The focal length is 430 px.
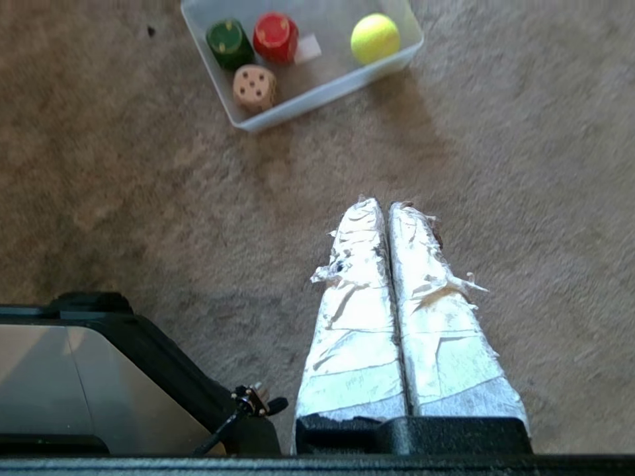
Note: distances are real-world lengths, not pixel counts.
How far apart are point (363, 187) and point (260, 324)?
0.797 feet

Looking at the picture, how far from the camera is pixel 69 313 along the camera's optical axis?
384 mm

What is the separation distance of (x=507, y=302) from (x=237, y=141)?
1.473 ft

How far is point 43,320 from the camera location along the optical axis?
14.51 inches

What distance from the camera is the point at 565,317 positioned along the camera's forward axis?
579 millimetres

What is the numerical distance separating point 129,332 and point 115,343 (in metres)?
0.02

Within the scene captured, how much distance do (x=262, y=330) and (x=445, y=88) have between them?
1.430 feet

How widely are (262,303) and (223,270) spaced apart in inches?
2.87

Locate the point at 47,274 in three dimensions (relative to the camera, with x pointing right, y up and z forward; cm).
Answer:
(-38.7, -5.2, 63.4)

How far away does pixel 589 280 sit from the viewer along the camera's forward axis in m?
0.58

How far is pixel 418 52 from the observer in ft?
2.00

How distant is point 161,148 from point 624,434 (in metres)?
0.79

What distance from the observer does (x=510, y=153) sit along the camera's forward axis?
59.2 centimetres

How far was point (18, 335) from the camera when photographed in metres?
0.37

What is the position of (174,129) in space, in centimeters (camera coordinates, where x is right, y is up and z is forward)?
(-20.5, 15.5, 62.8)

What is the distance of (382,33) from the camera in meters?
0.55

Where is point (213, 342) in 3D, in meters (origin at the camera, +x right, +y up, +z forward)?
(-0.147, -0.148, 0.611)

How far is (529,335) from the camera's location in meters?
0.58
